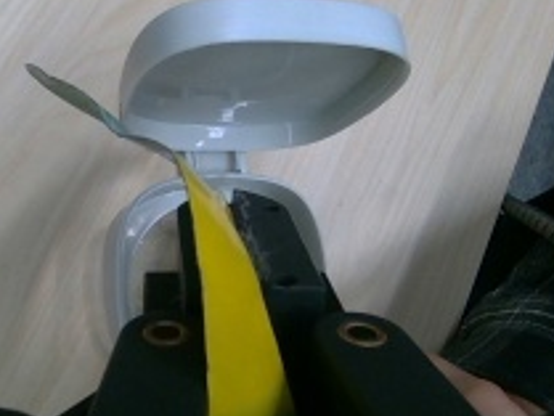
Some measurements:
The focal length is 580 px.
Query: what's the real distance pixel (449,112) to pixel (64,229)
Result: Around 0.240 m, point to point.
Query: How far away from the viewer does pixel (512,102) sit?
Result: About 0.392 m.
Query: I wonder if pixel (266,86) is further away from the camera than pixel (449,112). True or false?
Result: False
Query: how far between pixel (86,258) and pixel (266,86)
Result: Straight line: 0.150 m.
